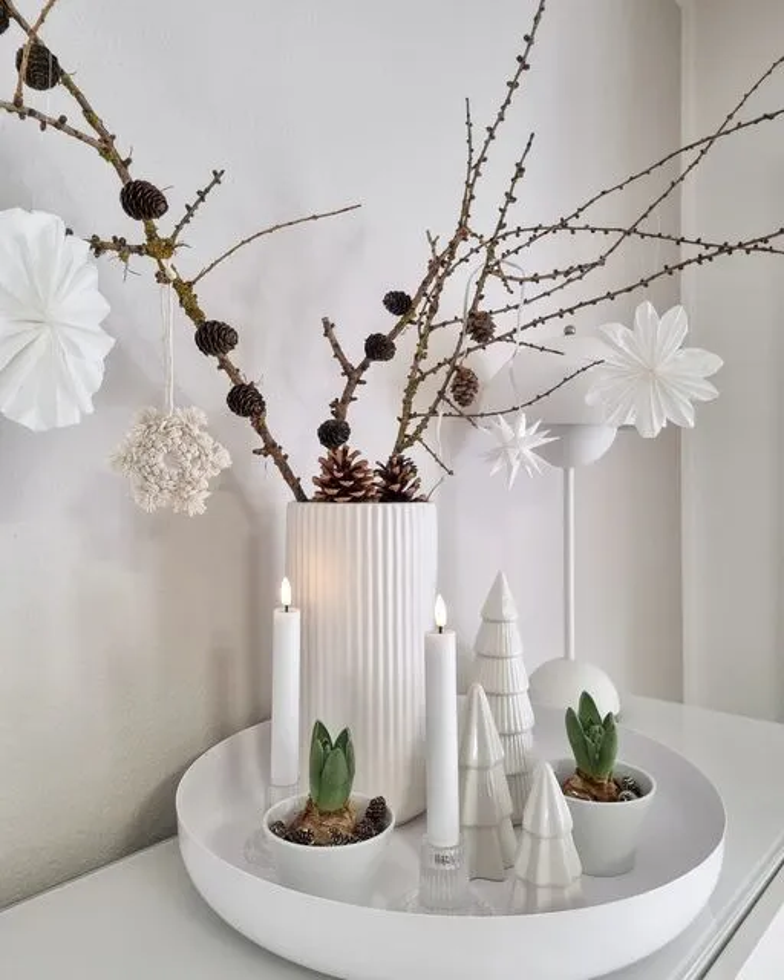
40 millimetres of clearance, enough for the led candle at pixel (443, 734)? Yes
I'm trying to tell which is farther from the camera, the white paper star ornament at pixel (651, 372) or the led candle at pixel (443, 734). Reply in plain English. The white paper star ornament is the farther one.
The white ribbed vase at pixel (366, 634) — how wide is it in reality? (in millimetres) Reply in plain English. Maybe 95 millimetres.
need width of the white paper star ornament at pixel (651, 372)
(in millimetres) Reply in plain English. The white paper star ornament at pixel (651, 372): about 107 millimetres.
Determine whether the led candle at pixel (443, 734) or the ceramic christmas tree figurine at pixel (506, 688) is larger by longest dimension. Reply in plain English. That would be the ceramic christmas tree figurine.
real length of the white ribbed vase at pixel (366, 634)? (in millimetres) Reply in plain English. 233 millimetres or so.
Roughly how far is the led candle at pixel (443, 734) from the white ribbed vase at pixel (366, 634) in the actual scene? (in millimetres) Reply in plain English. The distance is about 116 millimetres.
